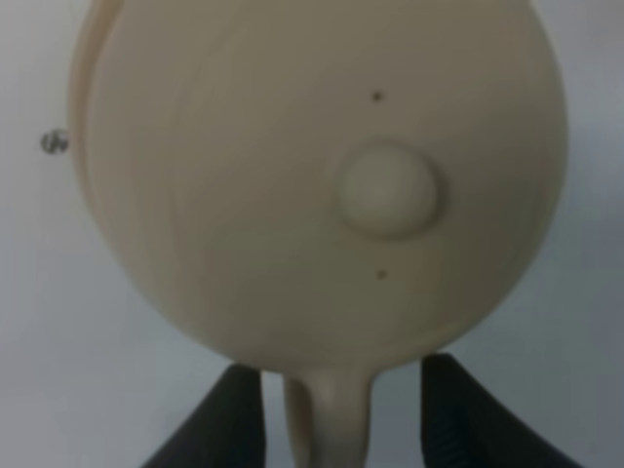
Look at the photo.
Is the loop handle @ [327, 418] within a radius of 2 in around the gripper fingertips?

yes

